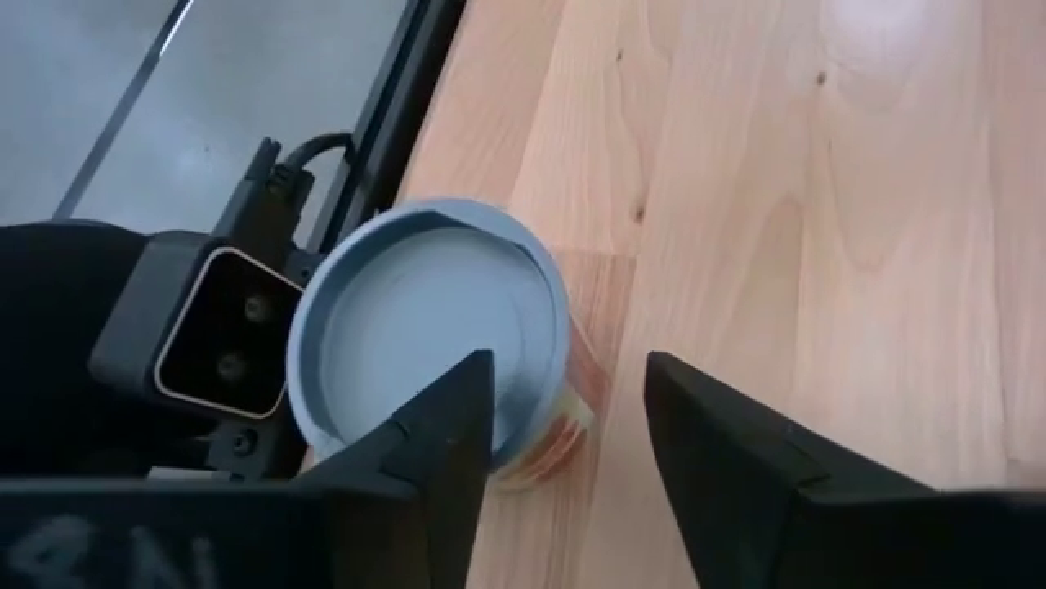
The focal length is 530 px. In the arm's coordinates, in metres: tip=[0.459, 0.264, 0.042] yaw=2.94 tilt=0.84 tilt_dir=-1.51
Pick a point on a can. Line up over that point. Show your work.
Can: at (437, 287)
Where the gripper would land: (571, 383)
Offset right in the image ≈ -0.031 m
Offset up in the image ≈ 0.024 m
Image right, in the arm's axes = (cos(yaw), sin(yaw)) = (cos(2.94), sin(2.94)) = (-0.980, 0.200)
Image up, in the arm's axes = (-sin(yaw), cos(yaw)) = (-0.200, -0.980)
Move = offset right * image right + offset up * image up = -0.031 * (-0.980, 0.200) + 0.024 * (-0.200, -0.980) = (0.026, -0.030) m
Target = tip + move = (0.459, 0.264) + (0.026, -0.030) = (0.485, 0.234) m
Length of the move = sqrt(0.026^2 + (-0.030)^2) = 0.040 m
Lined up to begin with (within 0.02 m)? 0.040 >= 0.02, so no
